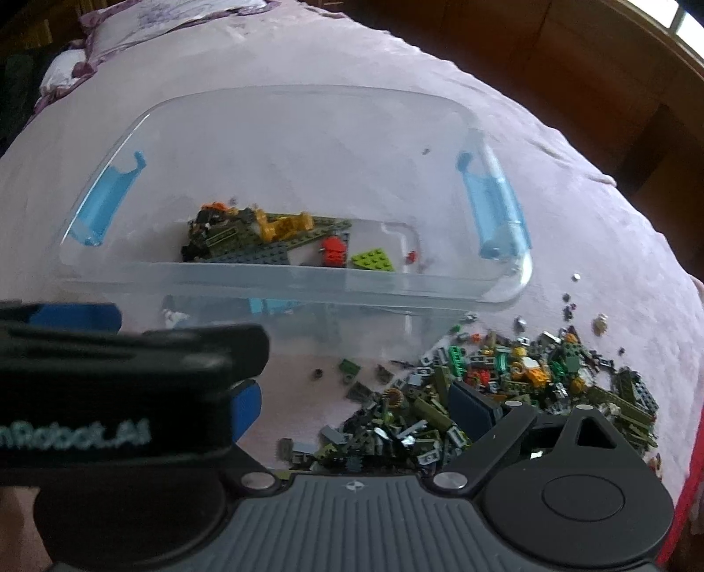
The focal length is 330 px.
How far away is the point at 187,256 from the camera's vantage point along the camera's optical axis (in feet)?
0.950

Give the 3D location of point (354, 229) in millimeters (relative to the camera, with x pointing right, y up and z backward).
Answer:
(-2, 79, -324)

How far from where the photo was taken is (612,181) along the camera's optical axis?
43.2 centimetres

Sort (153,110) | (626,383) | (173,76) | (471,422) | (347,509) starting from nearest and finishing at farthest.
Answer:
(347,509)
(471,422)
(153,110)
(626,383)
(173,76)

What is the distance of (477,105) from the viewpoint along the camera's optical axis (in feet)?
1.553

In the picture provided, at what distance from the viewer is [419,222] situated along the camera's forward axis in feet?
1.097

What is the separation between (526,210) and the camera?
1.186 feet

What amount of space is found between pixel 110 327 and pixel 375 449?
0.189 m

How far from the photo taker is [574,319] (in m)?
0.299

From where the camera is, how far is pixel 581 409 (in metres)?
0.079

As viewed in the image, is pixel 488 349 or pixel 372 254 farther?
pixel 372 254

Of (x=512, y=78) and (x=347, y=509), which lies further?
(x=512, y=78)

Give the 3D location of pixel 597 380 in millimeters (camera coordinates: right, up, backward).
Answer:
(251, -76, -265)

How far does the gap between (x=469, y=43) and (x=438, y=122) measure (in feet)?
4.451

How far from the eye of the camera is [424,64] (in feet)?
1.767

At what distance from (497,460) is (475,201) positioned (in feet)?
0.622

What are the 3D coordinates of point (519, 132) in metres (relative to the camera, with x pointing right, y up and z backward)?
(0.280, 0.300, -0.448)

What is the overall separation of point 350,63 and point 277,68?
0.142 metres

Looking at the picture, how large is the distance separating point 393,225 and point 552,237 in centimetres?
20.6

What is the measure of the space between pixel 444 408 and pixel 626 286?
329 mm

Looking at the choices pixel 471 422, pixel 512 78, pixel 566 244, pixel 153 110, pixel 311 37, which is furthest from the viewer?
pixel 512 78

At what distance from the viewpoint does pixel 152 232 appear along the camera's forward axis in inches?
12.05
